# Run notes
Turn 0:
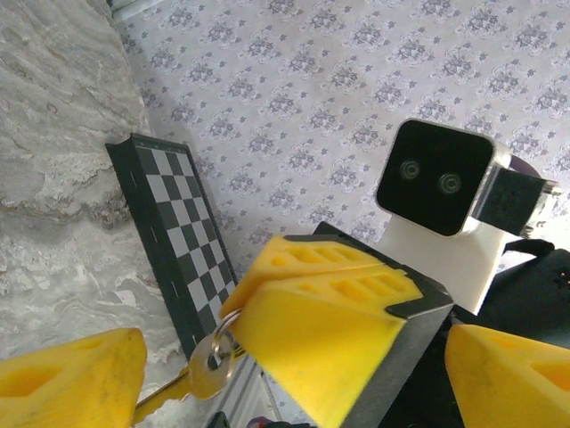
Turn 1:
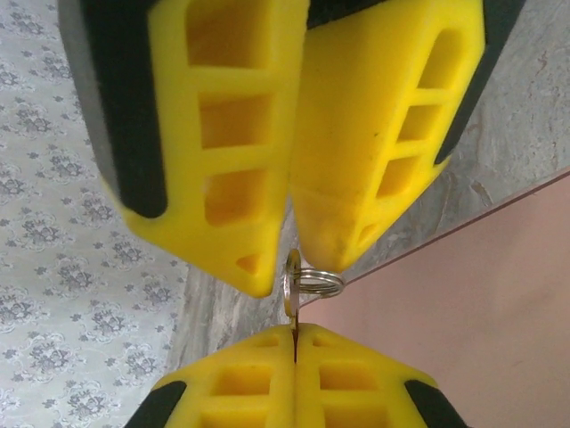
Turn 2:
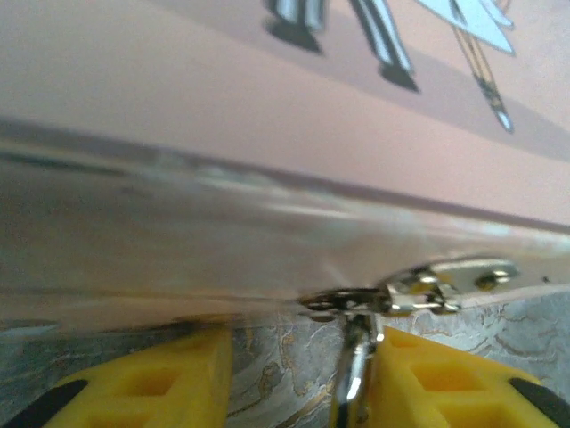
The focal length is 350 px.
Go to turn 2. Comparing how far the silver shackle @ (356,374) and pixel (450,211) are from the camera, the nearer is pixel (450,211).
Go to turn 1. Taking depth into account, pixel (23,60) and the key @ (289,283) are 72.1 cm apart.
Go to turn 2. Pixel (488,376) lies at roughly 6.2 cm from the camera.
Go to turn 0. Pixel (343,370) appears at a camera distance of 8.1 cm.
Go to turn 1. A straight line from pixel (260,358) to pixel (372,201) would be 3.9 cm long.
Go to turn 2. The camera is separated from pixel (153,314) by 7.6 cm.
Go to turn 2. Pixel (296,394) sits 10.9 cm from the camera.
